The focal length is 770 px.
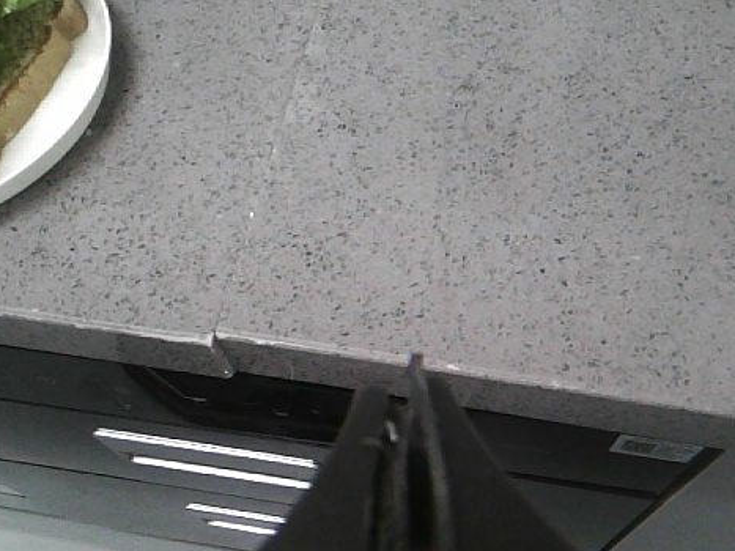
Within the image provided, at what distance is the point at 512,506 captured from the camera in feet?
0.264

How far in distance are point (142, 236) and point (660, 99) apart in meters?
0.243

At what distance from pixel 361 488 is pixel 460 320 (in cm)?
22.8

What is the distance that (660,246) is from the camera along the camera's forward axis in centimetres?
31.9

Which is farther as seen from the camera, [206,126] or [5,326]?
[206,126]

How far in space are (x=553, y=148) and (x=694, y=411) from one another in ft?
0.419

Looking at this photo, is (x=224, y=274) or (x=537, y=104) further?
(x=537, y=104)

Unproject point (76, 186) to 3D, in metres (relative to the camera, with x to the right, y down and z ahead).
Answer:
(-0.131, -0.040, 0.354)

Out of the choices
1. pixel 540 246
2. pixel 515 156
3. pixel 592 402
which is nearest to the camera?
pixel 592 402

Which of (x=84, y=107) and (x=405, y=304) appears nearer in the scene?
(x=405, y=304)

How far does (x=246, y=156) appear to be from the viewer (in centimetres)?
35.6

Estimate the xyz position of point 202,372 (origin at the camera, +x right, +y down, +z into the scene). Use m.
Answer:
(-0.072, 0.042, 0.344)

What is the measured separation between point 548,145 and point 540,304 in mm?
81

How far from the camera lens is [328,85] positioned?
0.373 m

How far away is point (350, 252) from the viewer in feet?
1.077

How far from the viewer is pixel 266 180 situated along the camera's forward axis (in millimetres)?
349

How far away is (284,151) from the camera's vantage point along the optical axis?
1.168 feet

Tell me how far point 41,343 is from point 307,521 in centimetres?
30.0

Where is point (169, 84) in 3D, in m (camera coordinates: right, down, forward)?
(-0.097, -0.094, 0.380)

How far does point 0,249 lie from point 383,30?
206mm

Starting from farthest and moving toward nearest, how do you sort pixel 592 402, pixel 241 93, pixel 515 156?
1. pixel 241 93
2. pixel 515 156
3. pixel 592 402

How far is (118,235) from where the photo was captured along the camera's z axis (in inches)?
13.39

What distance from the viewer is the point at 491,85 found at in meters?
0.366
